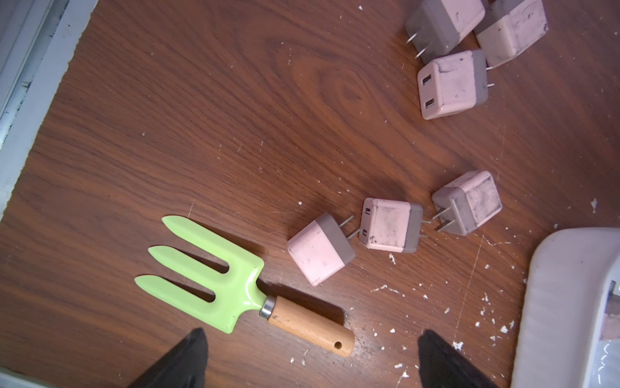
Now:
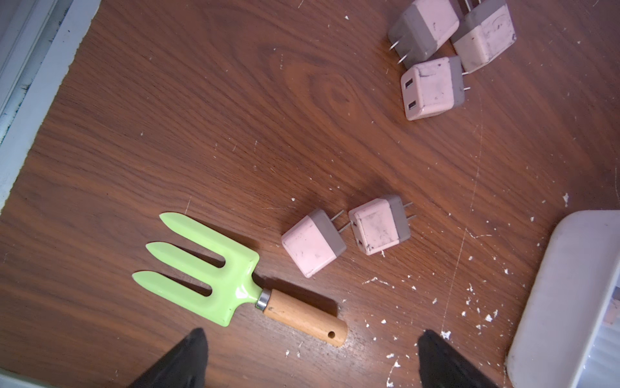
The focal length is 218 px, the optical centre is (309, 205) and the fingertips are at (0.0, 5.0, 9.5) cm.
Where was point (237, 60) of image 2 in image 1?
[242, 55]
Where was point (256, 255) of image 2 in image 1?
[260, 262]
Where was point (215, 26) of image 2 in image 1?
[220, 19]
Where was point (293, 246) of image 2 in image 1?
[299, 253]
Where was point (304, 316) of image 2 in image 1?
[310, 326]
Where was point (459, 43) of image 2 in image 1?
[484, 34]
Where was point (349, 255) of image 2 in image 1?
[358, 262]
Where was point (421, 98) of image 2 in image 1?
[440, 96]
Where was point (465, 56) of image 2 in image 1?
[489, 49]
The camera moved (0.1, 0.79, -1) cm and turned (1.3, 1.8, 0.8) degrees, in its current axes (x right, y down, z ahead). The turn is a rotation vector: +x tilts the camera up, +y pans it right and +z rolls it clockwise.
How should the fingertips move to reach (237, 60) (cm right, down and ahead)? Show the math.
In image 1: (242, 55)
Lens distortion: small
Corrected for the turn = (242, 55) rotated by (-1.3, -1.8, -0.8) degrees = (233, 62)
Parallax in x = 233 - 237 = -4 px, too small to triangulate
Depth ≈ 18.6 cm
Right of the camera ≈ -6.2 cm
Down from the camera ≈ -11.6 cm
From the fingertips = (right, down, depth) - fingertips = (-6.2, -11.6, 18.6) - (0.0, 5.0, 9.5) = (-6.2, -16.6, 9.1) cm
If I closed now, would that point be between the fingertips? no
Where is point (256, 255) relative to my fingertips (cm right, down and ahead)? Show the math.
In image 1: (260, 262)
Lens distortion: small, but non-square pixels can throw off triangulation
Depth ≈ 19.0 cm
Right of the camera ≈ -4.7 cm
Down from the camera ≈ 4.1 cm
From the fingertips = (right, down, depth) - fingertips = (-4.7, 4.1, 19.0) - (0.0, 5.0, 9.5) = (-4.7, -0.9, 9.5) cm
If I closed now, would that point be between the fingertips? no
